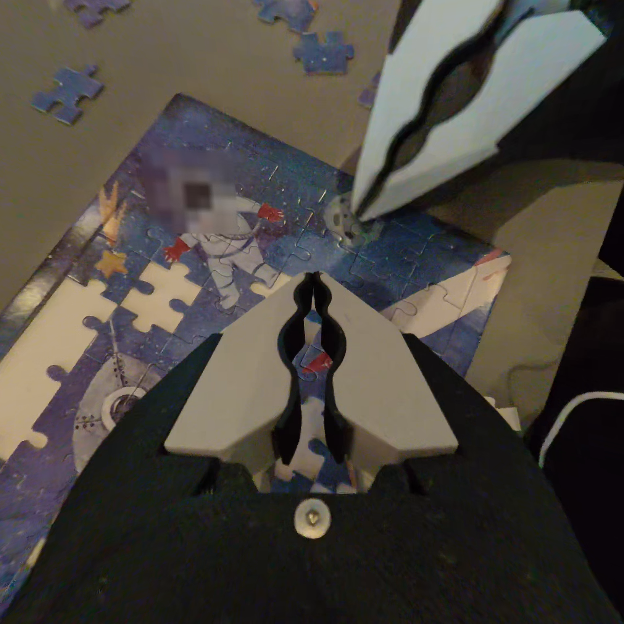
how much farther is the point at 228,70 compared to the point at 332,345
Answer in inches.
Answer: 3.1 inches.
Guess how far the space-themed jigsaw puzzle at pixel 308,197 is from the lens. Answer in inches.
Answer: 6.8 inches.
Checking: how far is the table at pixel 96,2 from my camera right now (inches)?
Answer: 7.6 inches.
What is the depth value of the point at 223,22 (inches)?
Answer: 7.7 inches.
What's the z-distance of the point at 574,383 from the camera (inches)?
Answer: 6.2 inches.
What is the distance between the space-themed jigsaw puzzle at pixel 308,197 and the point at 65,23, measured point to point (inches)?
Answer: 7.4 inches.
